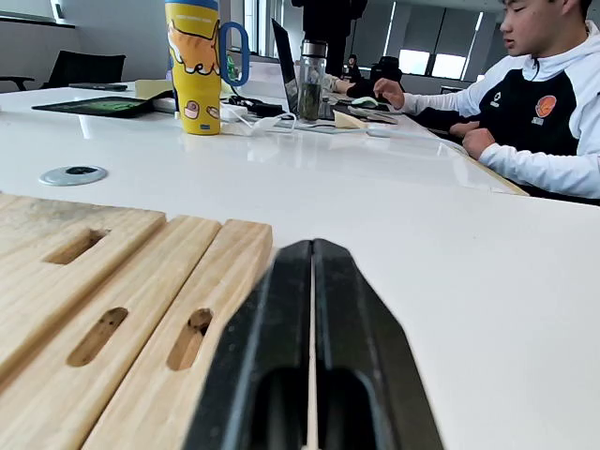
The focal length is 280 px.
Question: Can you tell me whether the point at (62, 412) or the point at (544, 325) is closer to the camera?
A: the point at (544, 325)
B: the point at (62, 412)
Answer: B

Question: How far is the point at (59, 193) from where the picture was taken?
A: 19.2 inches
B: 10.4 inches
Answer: B

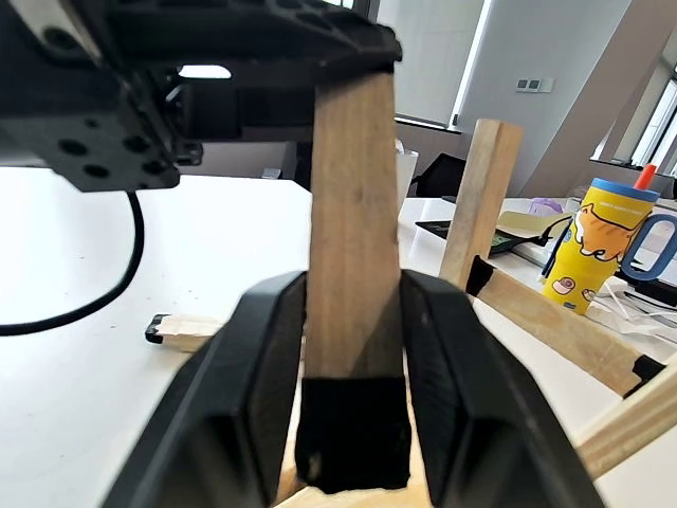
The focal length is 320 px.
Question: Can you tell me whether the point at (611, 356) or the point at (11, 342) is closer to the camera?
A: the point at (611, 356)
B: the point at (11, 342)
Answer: A

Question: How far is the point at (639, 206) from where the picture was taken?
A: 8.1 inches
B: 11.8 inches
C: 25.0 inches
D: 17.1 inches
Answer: D

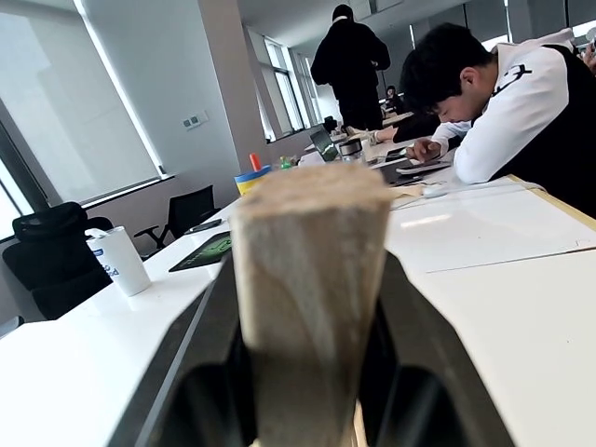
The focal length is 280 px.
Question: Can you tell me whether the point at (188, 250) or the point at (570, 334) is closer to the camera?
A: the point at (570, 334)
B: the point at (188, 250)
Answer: A

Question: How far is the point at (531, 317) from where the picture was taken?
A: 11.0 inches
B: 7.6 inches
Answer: A

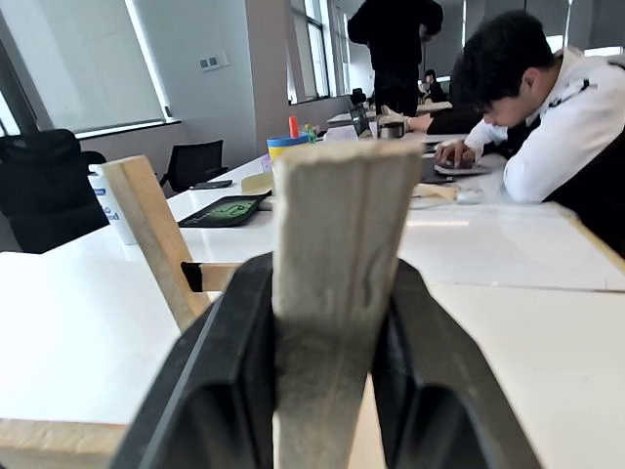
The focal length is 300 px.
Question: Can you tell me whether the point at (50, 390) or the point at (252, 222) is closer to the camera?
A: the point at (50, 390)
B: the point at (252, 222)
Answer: A

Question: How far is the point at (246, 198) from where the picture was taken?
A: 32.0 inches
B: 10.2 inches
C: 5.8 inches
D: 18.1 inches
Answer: A

